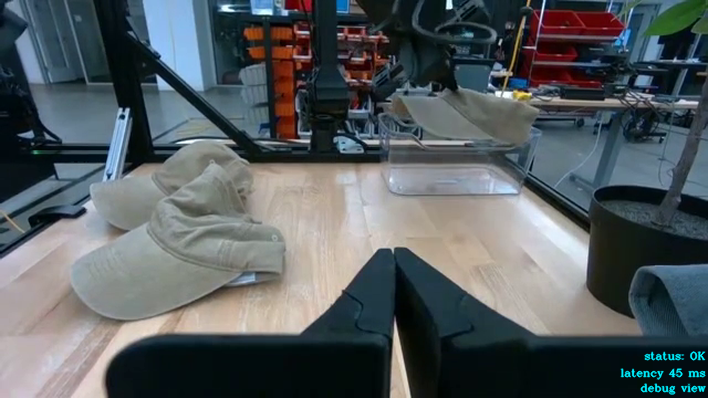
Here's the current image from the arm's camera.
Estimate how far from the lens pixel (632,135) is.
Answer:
353 centimeters
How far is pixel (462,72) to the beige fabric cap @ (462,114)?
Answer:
181 centimeters
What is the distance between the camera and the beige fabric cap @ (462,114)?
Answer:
54 centimeters
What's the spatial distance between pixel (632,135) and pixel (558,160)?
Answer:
104 centimeters
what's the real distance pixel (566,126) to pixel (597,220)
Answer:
448 centimeters
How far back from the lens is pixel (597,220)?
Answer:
34 centimeters
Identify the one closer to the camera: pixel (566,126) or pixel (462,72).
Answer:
Pixel (462,72)
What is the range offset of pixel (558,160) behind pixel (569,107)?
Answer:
101 centimeters
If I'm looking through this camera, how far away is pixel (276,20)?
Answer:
223 centimeters
